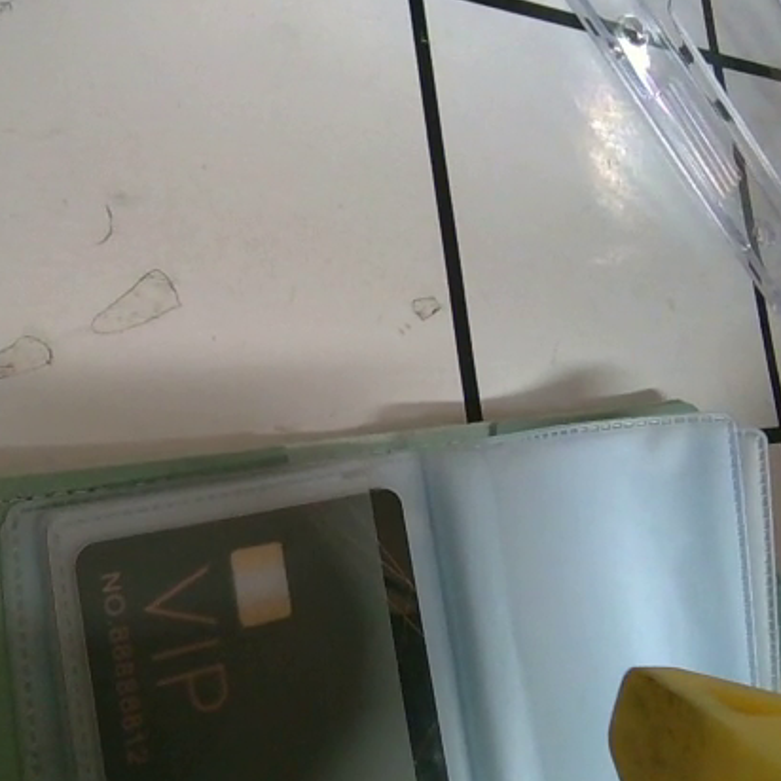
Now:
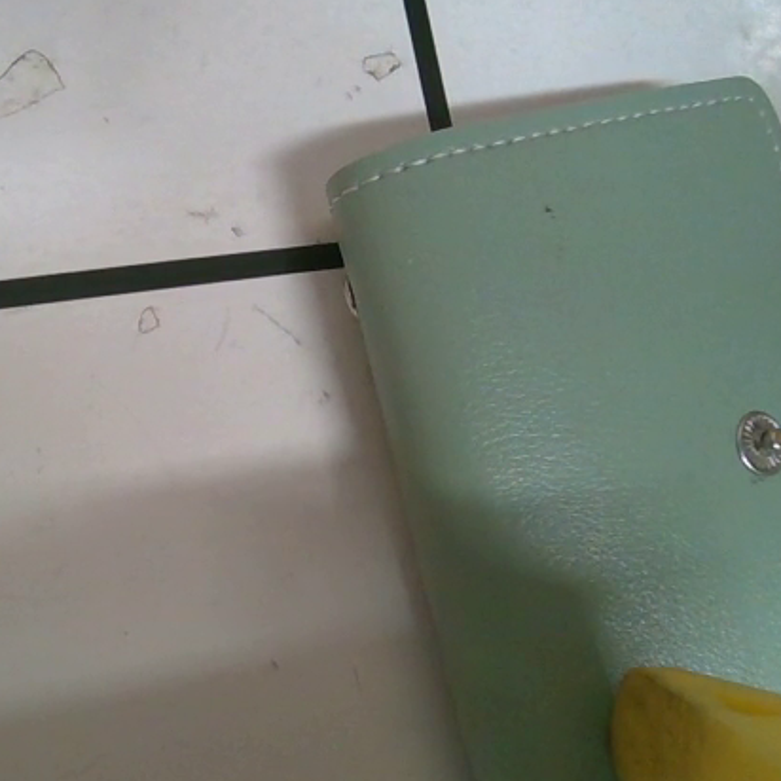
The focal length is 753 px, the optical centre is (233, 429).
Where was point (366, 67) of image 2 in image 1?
[415, 308]
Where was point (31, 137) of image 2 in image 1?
[150, 349]
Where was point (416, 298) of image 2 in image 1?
[469, 534]
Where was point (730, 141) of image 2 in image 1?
[682, 416]
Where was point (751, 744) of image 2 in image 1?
on the gripper
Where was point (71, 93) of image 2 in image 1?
[185, 312]
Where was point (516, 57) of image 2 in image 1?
[521, 309]
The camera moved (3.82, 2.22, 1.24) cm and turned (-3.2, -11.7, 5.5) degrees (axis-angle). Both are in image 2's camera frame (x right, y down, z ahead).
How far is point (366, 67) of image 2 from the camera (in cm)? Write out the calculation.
Match in image 1: (415, 308)
Lens distortion: small
With the camera's turn undone = (415, 308) rotated by (3.2, 11.7, -5.5) degrees = (576, 227)
Parallax in x = 576 - 366 = 210 px
Pixels from centre = 576 - 233 = 343 px
Depth = (focal length * move right - pixels from centre * move ahead) / parallax = (753 * 3.82 - 343 * 1.24) / 210 = (2876.46 - 425.32) / 210 = 2451.14 / 210 = 11.7 cm
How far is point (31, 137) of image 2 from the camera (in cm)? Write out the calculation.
Match in image 1: (150, 349)
Lens distortion: small
With the camera's turn undone = (150, 349) rotated by (3.2, 11.7, -5.5) degrees = (295, 307)
Parallax in x = 295 - 31 = 264 px
Pixels from centre = 295 - 233 = 62 px
Depth = (focal length * move right - pixels from centre * move ahead) / parallax = (753 * 3.82 - 62 * 1.24) / 264 = (2876.46 - 76.88) / 264 = 2799.58 / 264 = 10.6 cm
